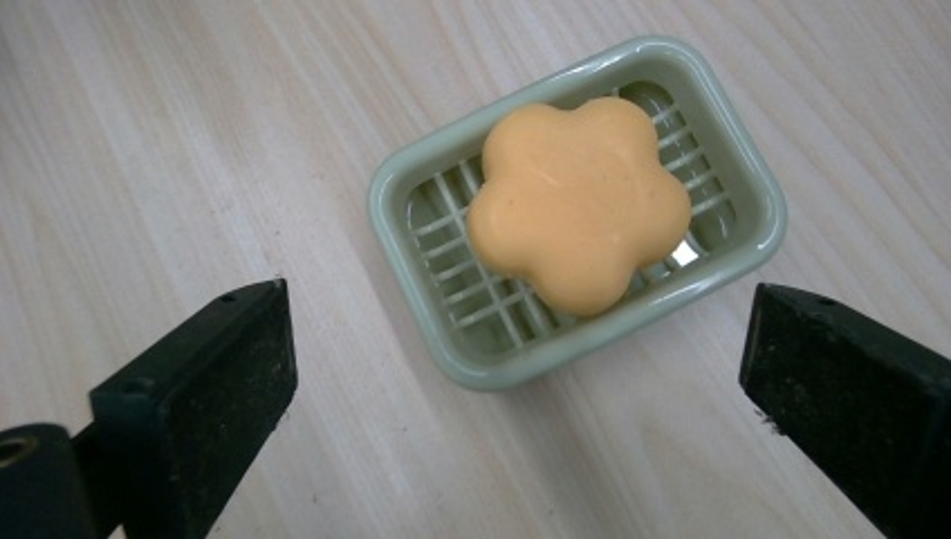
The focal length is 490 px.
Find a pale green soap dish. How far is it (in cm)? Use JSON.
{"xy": [418, 257], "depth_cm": 16.2}
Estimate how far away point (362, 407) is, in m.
0.18
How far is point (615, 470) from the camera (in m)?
0.18
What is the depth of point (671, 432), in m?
0.18
